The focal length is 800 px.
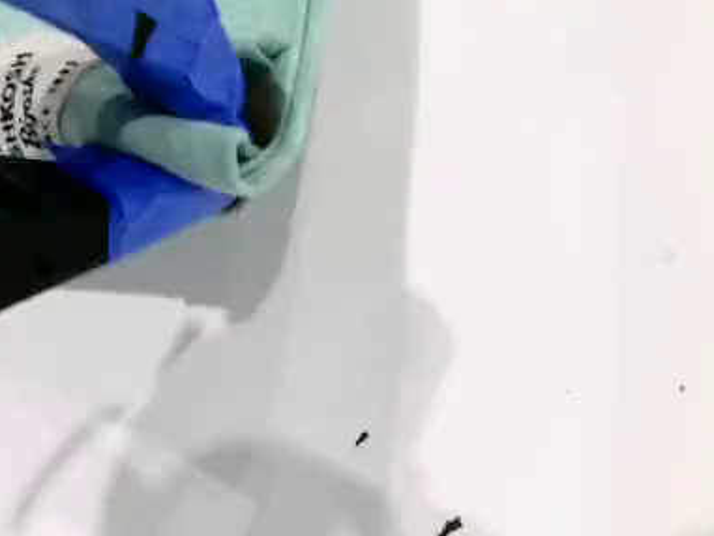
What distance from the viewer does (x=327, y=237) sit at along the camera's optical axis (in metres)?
0.14

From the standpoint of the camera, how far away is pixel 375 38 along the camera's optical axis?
0.13 m

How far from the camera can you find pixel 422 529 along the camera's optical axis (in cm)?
12.5

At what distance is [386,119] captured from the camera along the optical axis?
12.9cm

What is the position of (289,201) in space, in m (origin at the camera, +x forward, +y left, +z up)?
(0.139, 0.012, 0.013)

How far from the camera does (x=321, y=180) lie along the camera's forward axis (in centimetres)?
13.5

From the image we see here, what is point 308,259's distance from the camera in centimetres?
13.6

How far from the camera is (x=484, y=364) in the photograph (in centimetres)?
12.1

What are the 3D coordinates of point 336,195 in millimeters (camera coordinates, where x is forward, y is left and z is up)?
(134, 3, 13)

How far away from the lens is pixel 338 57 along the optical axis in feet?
0.44

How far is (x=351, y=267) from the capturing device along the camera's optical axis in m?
0.13

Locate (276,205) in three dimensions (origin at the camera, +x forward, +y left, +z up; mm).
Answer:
(140, 14, 12)
